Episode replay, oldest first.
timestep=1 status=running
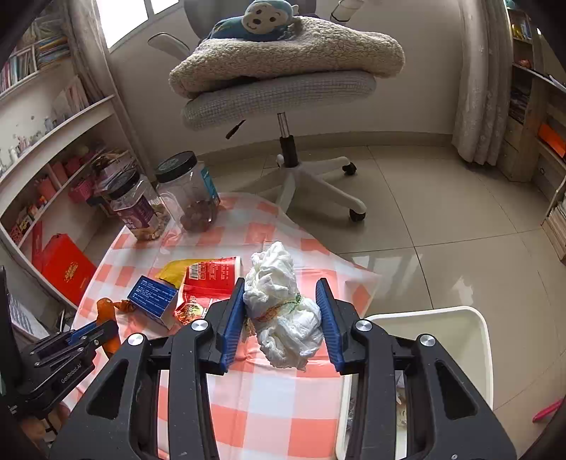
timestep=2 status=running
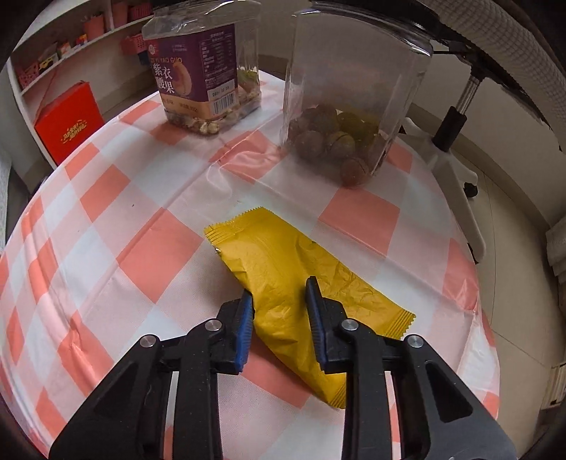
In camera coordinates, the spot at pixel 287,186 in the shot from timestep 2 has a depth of 16.9 cm.
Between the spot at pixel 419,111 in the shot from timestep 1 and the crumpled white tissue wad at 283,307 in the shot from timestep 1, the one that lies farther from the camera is the spot at pixel 419,111 in the shot from timestep 1.
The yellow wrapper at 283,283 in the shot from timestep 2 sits 11.0 cm from the camera.
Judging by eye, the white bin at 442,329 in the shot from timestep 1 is 24.6 cm from the camera.
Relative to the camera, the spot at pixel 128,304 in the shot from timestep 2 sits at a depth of 11.5 cm.
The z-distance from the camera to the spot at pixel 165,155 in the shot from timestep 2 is 18.5 cm.
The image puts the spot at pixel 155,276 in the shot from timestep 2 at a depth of 12.7 cm.
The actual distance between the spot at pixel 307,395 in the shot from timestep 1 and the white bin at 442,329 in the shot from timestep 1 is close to 22.6 cm.
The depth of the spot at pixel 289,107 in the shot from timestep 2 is 15.9 cm.
